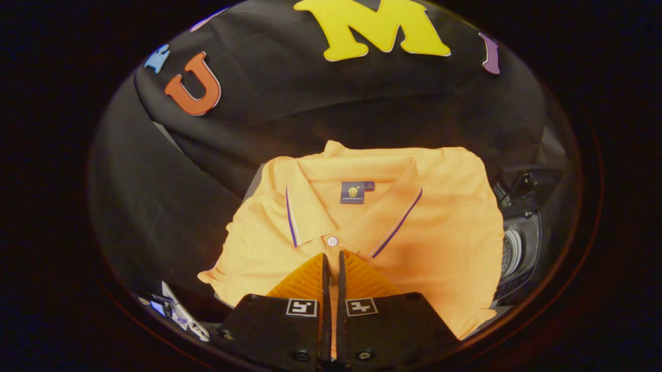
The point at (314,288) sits 3.3 inches from the camera.
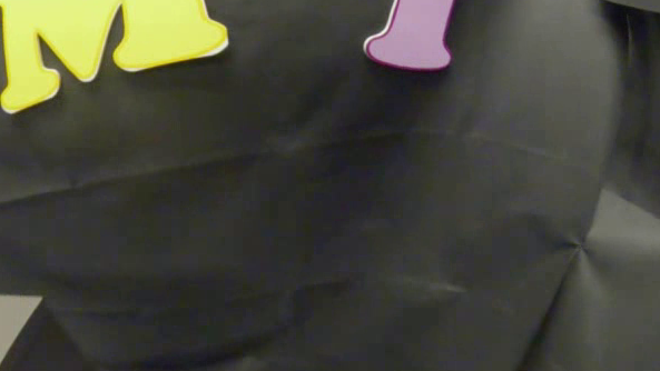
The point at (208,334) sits 25.4 inches from the camera.
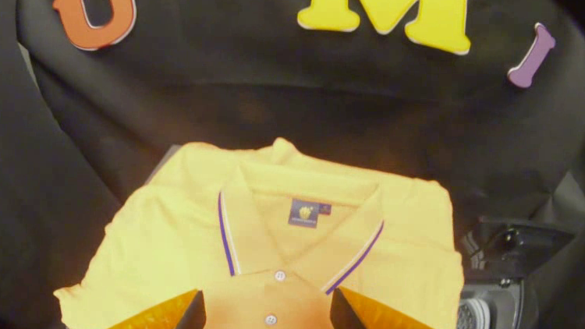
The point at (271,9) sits 16.8 inches from the camera.
